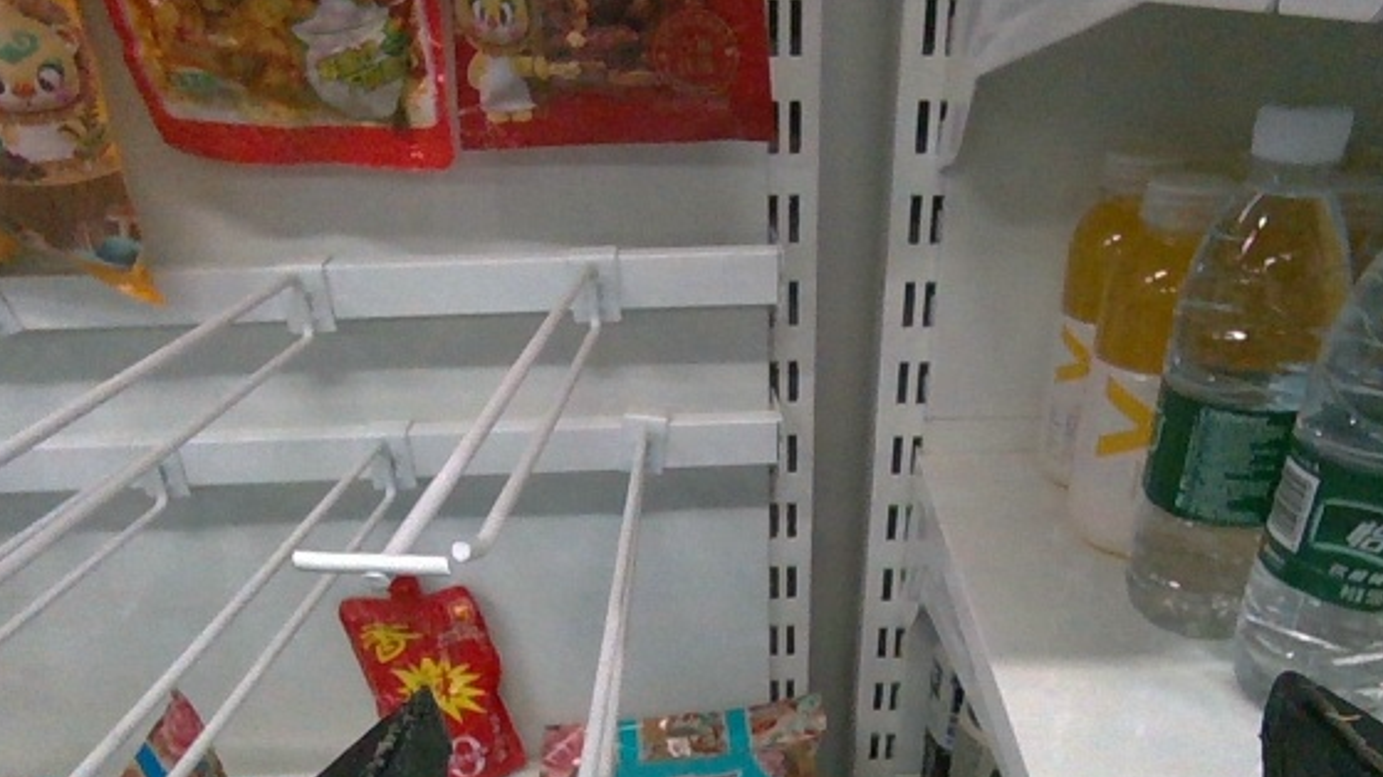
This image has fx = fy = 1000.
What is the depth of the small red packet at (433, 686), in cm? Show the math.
Physical size ≈ 8.7 cm
Endpoints: (379, 710), (499, 658)
Apparent size = sqrt((499 - 379)^2 + (710 - 658)^2) = 131 px
Depth = focal length * physical size / apparent size = 1000 * 8.7 / 131 = 66.4 cm
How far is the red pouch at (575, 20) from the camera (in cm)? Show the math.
Physical size ≈ 13.8 cm
Endpoints: (454, 24), (763, 15)
Apparent size = sqrt((763 - 454)^2 + (24 - 15)^2) = 309 px
Depth = focal length * physical size / apparent size = 1000 * 13.8 / 309 = 44.7 cm
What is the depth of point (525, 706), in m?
0.688
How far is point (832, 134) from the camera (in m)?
0.530
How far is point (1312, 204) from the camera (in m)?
0.363
